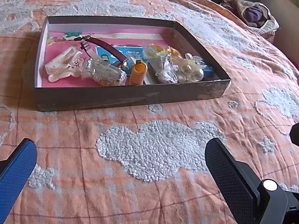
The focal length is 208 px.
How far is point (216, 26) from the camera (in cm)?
61.0
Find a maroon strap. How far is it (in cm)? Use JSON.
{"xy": [110, 49], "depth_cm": 31.9}
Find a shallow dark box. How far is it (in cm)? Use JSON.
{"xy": [130, 96], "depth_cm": 27.5}
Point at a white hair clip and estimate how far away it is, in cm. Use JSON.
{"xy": [63, 67], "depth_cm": 28.9}
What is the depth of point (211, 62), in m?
0.361
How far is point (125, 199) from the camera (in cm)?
19.0
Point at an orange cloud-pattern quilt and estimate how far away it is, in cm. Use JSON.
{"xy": [153, 149], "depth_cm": 24.3}
